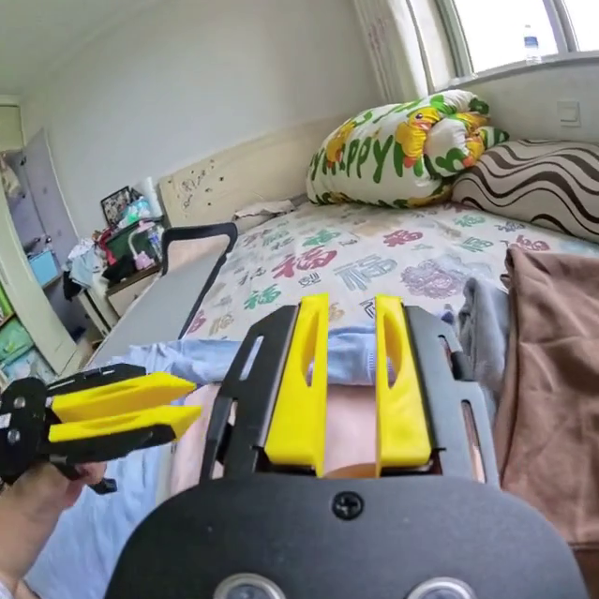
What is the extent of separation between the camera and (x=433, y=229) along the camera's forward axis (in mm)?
806

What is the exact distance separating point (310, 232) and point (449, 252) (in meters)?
0.736

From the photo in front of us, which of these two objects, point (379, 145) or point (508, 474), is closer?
point (508, 474)

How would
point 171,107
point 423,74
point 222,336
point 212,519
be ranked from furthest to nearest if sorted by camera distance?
1. point 171,107
2. point 423,74
3. point 222,336
4. point 212,519

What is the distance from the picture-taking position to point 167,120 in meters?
2.012

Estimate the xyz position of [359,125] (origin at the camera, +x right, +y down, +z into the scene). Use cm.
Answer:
(29.1, -96.1, 124.0)

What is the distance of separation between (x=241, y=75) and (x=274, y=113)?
19.94 inches

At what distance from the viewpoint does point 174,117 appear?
6.588ft

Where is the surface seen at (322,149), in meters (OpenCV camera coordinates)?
(0.119, -0.964, 1.541)

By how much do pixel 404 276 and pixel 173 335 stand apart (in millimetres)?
694

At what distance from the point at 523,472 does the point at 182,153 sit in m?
2.808

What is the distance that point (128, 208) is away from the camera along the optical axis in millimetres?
2000

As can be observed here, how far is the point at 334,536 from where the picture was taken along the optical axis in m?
0.038

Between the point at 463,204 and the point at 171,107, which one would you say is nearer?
the point at 463,204

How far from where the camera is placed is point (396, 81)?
140.1 centimetres

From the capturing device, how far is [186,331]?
78.6cm

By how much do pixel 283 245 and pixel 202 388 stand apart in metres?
0.913

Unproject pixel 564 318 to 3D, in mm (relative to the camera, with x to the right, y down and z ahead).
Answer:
(270, 19, 179)

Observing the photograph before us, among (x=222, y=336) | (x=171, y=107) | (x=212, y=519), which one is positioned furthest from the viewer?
(x=171, y=107)

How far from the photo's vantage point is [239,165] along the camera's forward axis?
2180mm

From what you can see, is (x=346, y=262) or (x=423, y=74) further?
(x=423, y=74)

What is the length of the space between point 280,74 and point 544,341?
2.716m

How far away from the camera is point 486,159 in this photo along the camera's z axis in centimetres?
78.0
